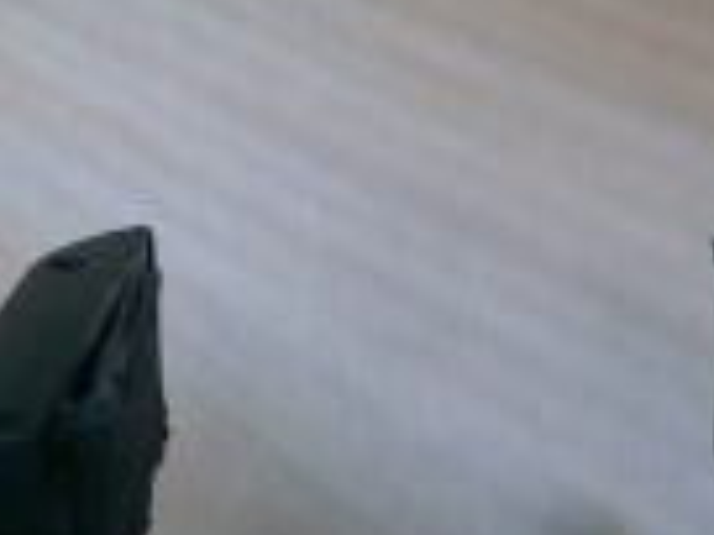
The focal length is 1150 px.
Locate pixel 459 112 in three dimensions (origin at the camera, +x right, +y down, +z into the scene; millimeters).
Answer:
(13, -20, 145)

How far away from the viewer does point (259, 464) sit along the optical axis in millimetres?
128

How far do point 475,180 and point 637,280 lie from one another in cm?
2.3

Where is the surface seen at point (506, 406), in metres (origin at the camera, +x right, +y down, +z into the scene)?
(0.017, 0.016, 0.130)

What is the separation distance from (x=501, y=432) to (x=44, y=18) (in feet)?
0.27

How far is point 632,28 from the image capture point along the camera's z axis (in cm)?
15.2

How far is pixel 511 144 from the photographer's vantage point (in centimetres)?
14.3

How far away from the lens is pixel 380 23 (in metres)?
0.15

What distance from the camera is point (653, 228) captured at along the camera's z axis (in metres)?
0.14

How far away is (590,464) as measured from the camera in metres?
0.13

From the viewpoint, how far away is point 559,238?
0.14 m

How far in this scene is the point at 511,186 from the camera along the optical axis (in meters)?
0.14

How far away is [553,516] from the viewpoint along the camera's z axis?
12.5cm

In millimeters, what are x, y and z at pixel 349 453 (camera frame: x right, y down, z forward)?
(-1, 21, 128)

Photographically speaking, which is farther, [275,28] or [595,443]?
[275,28]

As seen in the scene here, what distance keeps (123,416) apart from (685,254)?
85 mm

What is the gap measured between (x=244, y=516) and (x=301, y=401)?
1.5 centimetres

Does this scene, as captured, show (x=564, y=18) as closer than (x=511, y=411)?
No

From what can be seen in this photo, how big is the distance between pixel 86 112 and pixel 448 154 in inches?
1.88

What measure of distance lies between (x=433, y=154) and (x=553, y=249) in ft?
0.06
